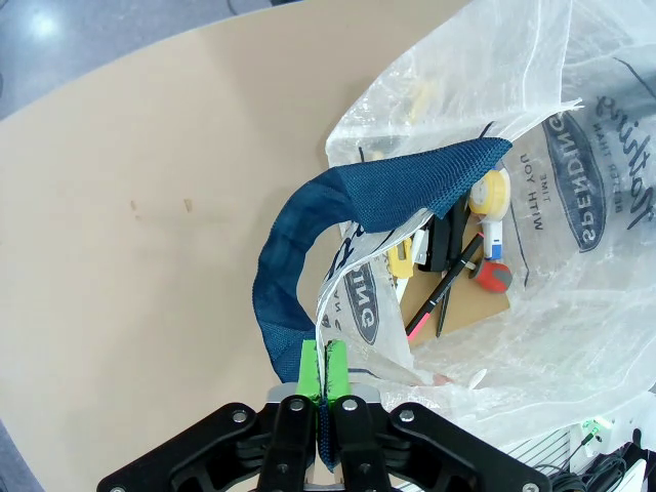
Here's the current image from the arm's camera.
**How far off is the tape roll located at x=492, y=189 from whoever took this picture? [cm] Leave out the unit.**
32.8

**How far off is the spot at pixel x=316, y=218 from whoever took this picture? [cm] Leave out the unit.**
18.5

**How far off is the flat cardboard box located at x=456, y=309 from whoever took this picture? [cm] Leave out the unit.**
38.6

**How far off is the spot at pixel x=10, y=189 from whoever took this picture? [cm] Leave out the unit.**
31.1

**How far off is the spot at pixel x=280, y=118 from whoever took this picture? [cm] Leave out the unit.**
36.1

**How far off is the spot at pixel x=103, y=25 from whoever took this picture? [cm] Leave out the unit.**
104.7

